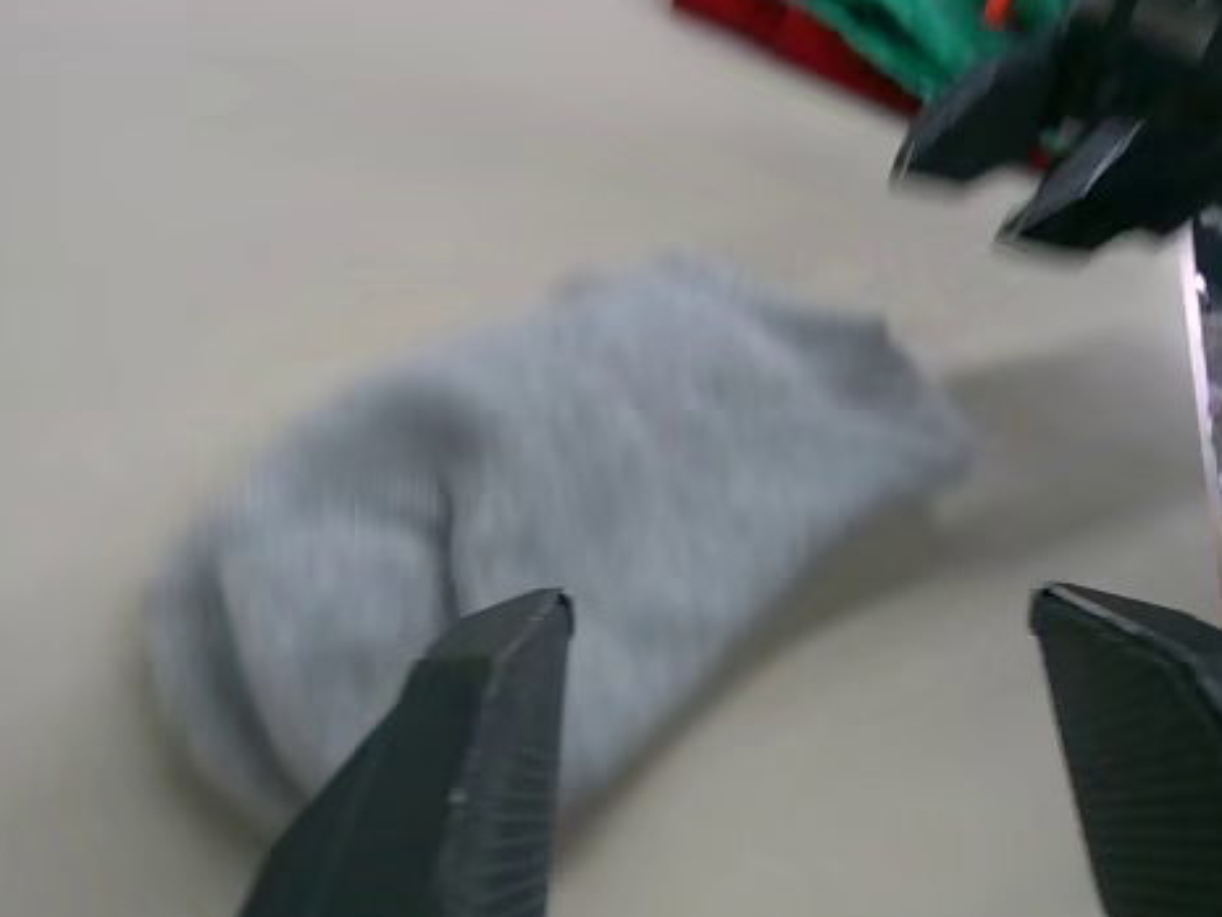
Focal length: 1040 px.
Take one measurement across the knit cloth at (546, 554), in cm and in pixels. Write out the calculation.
True span ≈ 7.3 cm
Opposite edges: (384, 372), (680, 706)
Span in pixels = sqrt((680 - 384)^2 + (706 - 372)^2) = 446 px
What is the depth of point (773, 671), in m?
0.195
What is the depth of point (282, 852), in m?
0.064
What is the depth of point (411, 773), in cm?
6.6
